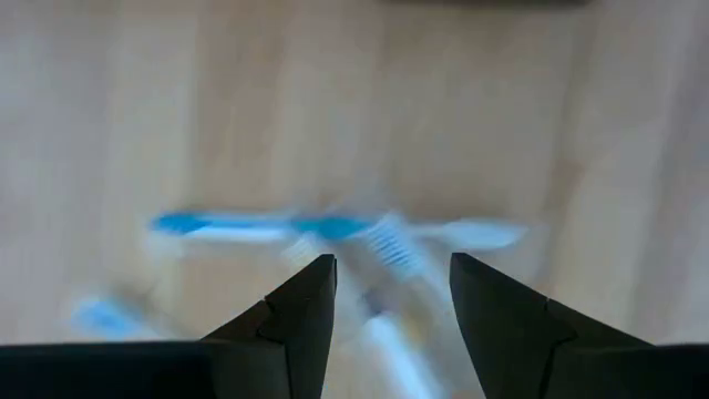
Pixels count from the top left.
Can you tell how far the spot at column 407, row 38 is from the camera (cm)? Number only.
16.8
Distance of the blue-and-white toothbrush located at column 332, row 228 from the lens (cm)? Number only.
18.6
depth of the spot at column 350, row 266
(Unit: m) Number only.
0.188
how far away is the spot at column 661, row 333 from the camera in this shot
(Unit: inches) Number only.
6.8
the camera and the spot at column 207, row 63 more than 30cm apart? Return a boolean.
False
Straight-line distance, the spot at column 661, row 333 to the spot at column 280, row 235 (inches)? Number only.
7.6
